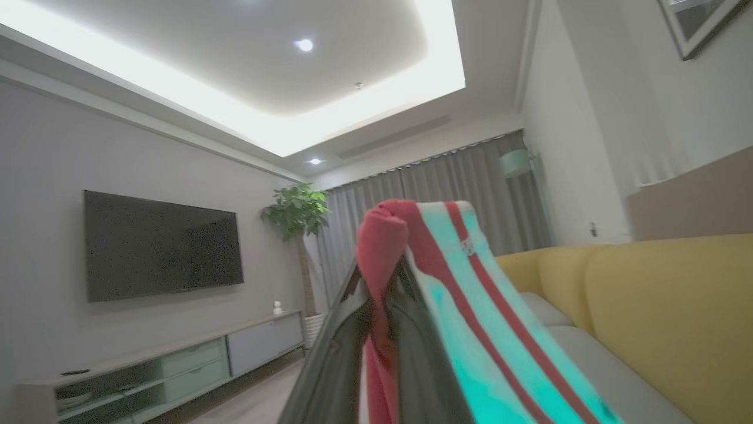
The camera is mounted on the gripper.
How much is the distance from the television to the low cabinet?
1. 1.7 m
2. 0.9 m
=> 2. 0.9 m
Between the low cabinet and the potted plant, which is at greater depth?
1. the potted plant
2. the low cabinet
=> 1. the potted plant
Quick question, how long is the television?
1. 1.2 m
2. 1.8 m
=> 1. 1.2 m
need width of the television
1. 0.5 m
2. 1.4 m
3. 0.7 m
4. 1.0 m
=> 3. 0.7 m
